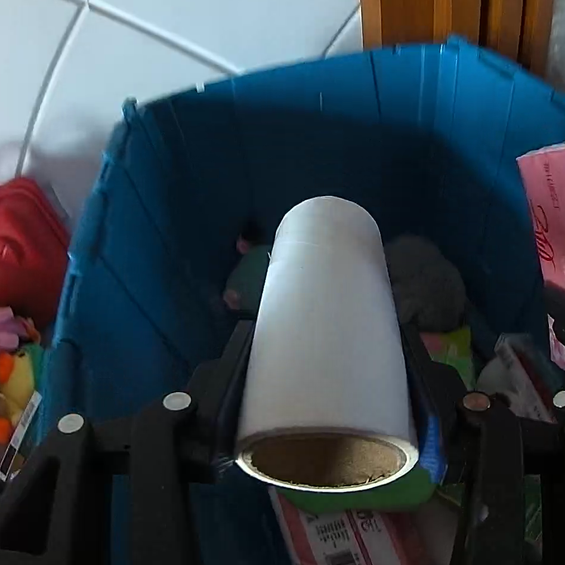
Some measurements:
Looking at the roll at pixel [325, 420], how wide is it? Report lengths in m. 0.039 m.
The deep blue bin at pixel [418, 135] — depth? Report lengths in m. 0.443 m.
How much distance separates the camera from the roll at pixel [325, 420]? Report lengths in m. 0.069 m.
